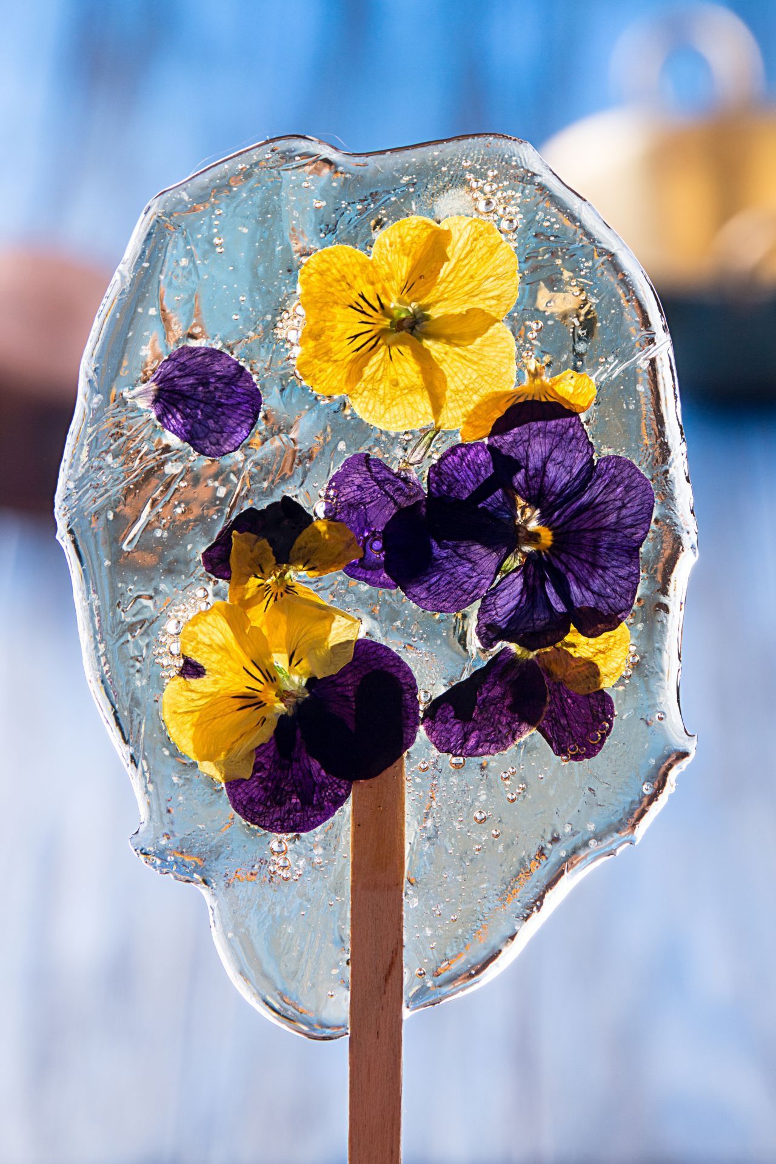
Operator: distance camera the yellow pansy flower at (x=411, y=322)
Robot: Roughly 0.195 meters from the viewpoint.
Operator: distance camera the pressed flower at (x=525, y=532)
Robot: Roughly 0.192 meters from the viewpoint.
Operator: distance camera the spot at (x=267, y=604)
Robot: Roughly 0.192 meters from the viewpoint.
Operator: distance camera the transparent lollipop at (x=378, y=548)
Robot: Roughly 0.194 meters from the viewpoint.
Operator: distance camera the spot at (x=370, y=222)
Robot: Roughly 0.199 meters from the viewpoint.
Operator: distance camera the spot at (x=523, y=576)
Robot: Roughly 0.193 meters from the viewpoint.
